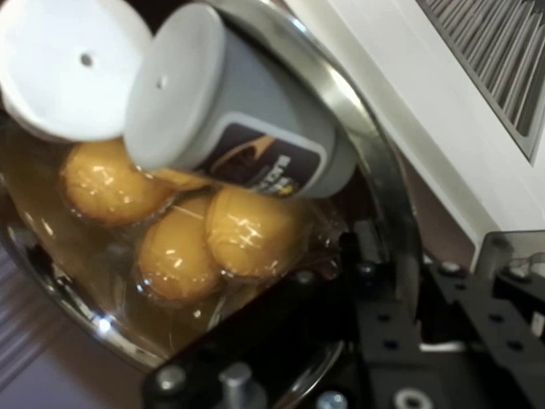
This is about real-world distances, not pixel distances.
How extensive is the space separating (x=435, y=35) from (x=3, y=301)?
392 mm

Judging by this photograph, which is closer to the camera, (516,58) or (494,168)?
(494,168)

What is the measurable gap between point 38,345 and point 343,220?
0.329 m

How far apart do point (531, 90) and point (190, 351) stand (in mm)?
268

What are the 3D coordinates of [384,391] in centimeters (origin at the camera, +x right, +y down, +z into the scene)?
(2.0, 3.3, 7.3)

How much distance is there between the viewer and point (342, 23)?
166 millimetres

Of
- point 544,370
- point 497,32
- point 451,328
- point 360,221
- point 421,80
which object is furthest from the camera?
point 497,32

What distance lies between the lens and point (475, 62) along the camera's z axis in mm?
223

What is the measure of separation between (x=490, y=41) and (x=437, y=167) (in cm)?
12.4

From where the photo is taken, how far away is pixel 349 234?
0.161m

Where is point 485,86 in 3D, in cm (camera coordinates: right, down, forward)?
(11.5, -6.4, 21.8)

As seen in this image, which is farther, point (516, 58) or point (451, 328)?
point (516, 58)

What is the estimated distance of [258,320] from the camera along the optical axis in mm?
103

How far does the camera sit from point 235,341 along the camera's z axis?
0.096 m

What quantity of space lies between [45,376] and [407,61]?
1.250 ft

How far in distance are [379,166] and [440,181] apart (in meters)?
0.069

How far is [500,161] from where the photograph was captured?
199 millimetres

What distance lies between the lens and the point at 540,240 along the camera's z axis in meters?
0.171

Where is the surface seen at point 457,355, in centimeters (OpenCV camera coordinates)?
(4.2, 3.5, 9.3)

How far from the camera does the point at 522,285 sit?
114 millimetres

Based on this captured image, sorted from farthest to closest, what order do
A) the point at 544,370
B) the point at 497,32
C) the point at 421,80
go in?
the point at 497,32
the point at 421,80
the point at 544,370

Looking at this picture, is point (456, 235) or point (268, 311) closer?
point (268, 311)

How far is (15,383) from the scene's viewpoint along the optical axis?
35.9cm
